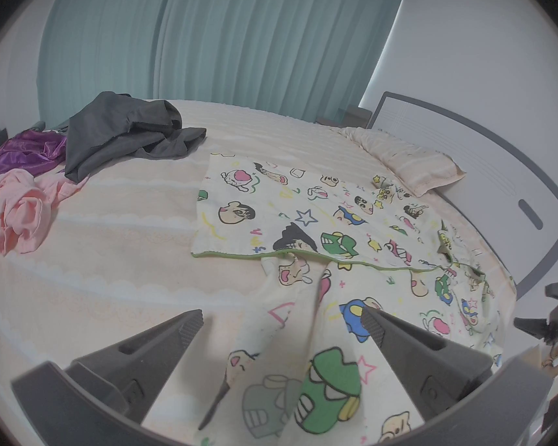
Looking at pixel <353, 94> and pixel <289, 119>, the one further back is pixel <353, 94>.
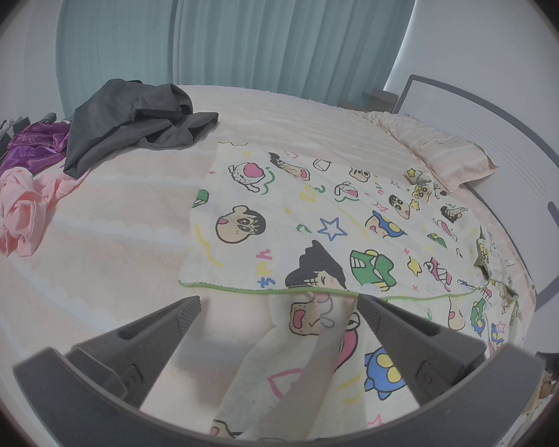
Looking at pixel <288, 228> and pixel <203, 304>, the one further back is pixel <288, 228>.
